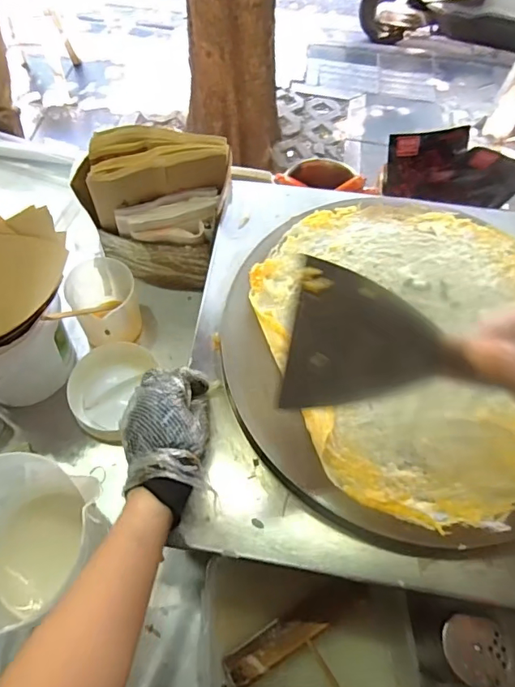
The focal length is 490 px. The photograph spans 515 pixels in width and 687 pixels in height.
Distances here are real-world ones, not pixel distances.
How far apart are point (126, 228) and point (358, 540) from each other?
1.578 feet

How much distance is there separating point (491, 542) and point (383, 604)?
0.588ft

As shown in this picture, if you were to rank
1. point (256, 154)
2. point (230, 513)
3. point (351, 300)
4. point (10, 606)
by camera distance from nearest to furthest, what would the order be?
point (351, 300)
point (230, 513)
point (10, 606)
point (256, 154)

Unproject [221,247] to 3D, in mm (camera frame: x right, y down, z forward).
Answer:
(-46, -123, 608)

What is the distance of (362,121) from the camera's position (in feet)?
8.062

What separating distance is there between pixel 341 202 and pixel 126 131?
0.992 feet

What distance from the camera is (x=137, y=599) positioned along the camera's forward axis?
355 millimetres

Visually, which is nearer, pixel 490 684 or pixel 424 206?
pixel 490 684

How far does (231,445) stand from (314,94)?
254.7cm

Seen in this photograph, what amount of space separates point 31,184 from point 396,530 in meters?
0.868

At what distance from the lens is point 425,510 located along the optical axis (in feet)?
1.464

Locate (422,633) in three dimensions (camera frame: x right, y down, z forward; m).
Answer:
(0.177, 0.311, 0.573)

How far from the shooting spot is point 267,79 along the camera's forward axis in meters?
1.934

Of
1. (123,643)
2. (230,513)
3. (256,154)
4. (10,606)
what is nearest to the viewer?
(123,643)

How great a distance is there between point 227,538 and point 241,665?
18.5 cm

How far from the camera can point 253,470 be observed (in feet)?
1.591

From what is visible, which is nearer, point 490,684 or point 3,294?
point 490,684

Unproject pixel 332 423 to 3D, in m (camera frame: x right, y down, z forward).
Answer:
(0.069, 0.073, 0.472)

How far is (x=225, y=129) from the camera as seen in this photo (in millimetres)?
2033

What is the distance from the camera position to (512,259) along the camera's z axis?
0.578 m

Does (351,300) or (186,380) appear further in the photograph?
(186,380)

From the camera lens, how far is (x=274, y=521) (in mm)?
466

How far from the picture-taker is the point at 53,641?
0.310 metres
